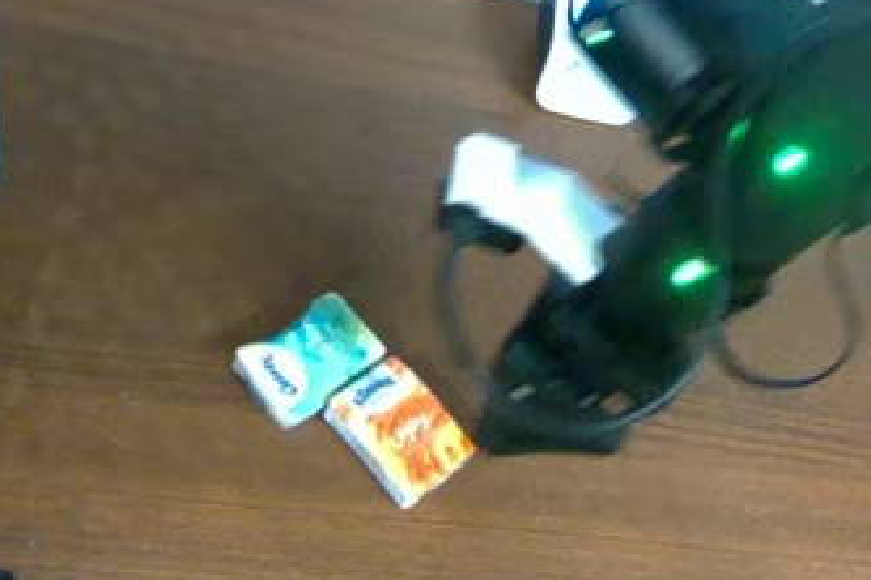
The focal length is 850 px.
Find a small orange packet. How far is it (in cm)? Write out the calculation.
Location: (385, 414)
Edges: (357, 380), (441, 480)
Apparent size = sqrt((441 - 357)^2 + (480 - 380)^2) = 131 px
True size: about 7.4 cm
Distance from the camera = focal length * true size / apparent size = 850 * 7.4 / 131 = 48.0 cm
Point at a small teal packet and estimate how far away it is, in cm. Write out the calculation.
Location: (291, 367)
Edges: (257, 398), (355, 316)
Apparent size = sqrt((355 - 257)^2 + (398 - 316)^2) = 128 px
True size: about 7.5 cm
Distance from the camera = focal length * true size / apparent size = 850 * 7.5 / 128 = 49.8 cm
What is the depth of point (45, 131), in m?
0.556
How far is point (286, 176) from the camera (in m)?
0.589
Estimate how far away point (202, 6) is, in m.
0.650
